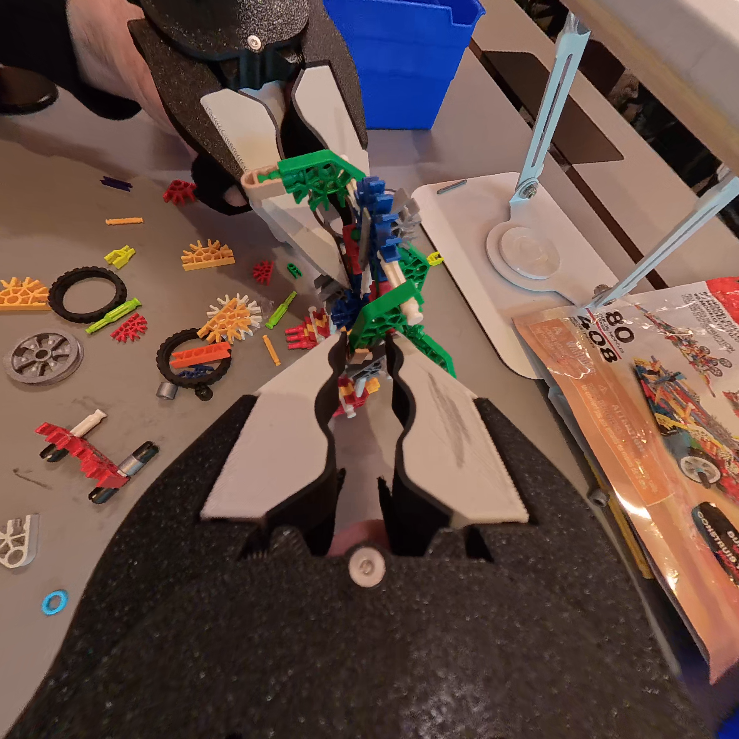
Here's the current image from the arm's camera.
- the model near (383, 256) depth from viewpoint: 12.0cm.
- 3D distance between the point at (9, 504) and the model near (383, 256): 23.8cm.
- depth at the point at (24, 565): 15.9cm.
